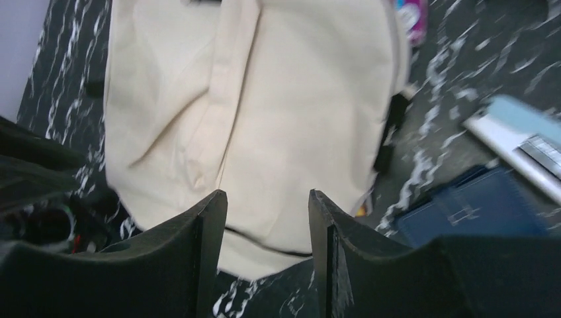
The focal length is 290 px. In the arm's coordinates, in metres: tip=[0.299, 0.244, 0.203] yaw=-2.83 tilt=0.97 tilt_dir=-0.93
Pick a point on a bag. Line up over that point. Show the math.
Bag: at (254, 83)
Spot straight below the gripper: (328, 183)
Error right in the picture ≈ -0.085 m
Error up in the picture ≈ 0.105 m
Picture right, in the arm's axes = (cos(yaw), sin(yaw)) = (cos(-2.83), sin(-2.83)) = (-0.952, -0.307)
Picture up, in the arm's axes = (-sin(yaw), cos(yaw)) = (0.307, -0.952)
Move = error right * picture right + error up * picture up = -0.085 * (-0.952, -0.307) + 0.105 * (0.307, -0.952) = (0.113, -0.074) m
Target = tip + move = (0.299, 0.244) + (0.113, -0.074) = (0.412, 0.170) m
Distance to move = sqrt(0.113^2 + (-0.074)^2) = 0.135 m
Lined up before the move (within 0.02 m)? 0.135 >= 0.02, so no
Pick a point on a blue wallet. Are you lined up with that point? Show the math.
Blue wallet: at (477, 205)
Spot straight below the gripper: (328, 183)
Error right in the picture ≈ 0.124 m
Error up in the picture ≈ -0.021 m
Picture right, in the arm's axes = (cos(yaw), sin(yaw)) = (cos(-2.83), sin(-2.83)) = (-0.952, -0.307)
Picture up, in the arm's axes = (-sin(yaw), cos(yaw)) = (0.307, -0.952)
Move = error right * picture right + error up * picture up = 0.124 * (-0.952, -0.307) + (-0.021) * (0.307, -0.952) = (-0.124, -0.018) m
Target = tip + move = (0.299, 0.244) + (-0.124, -0.018) = (0.175, 0.226) m
Distance to move = sqrt((-0.124)^2 + (-0.018)^2) = 0.125 m
Lined up (within 0.02 m)? 0.125 >= 0.02, so no
